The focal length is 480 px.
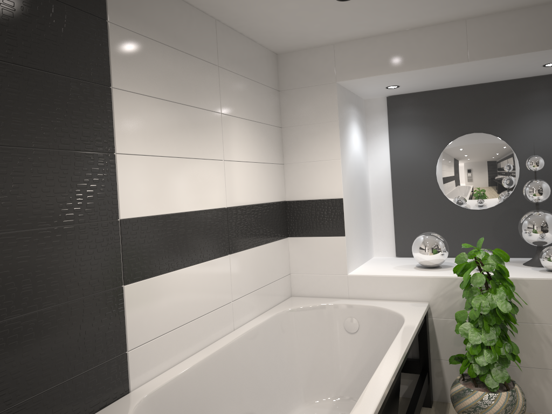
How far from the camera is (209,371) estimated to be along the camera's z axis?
2399 mm

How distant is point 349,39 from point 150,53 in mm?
1632

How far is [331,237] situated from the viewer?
3507 mm

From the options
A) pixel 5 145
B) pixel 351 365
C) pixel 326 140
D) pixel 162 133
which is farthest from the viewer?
pixel 326 140

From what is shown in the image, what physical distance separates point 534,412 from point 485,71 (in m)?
2.28

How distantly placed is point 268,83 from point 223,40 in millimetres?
635

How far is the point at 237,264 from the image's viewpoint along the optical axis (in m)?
2.92

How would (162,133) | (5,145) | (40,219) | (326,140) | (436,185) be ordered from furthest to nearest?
(436,185), (326,140), (162,133), (40,219), (5,145)

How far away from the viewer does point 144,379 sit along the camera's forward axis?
6.90 ft

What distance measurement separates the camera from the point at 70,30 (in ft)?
6.01

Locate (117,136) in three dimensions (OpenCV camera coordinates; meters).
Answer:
(-0.68, -0.23, 2.03)

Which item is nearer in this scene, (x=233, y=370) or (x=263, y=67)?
(x=233, y=370)

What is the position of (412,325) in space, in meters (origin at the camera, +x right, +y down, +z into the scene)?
(0.78, 0.76, 2.71)

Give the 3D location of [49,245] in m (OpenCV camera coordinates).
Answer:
(-0.80, 0.19, 1.69)

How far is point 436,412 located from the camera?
308 centimetres

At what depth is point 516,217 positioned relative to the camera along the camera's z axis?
3.74m

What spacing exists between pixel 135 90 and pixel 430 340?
2.48m

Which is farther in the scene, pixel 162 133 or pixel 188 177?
pixel 188 177

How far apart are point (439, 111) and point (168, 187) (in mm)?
2558

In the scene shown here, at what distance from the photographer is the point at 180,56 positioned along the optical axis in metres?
2.48

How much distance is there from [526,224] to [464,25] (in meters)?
1.44

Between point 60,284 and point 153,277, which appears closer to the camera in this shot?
point 60,284

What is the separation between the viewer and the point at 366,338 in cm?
323
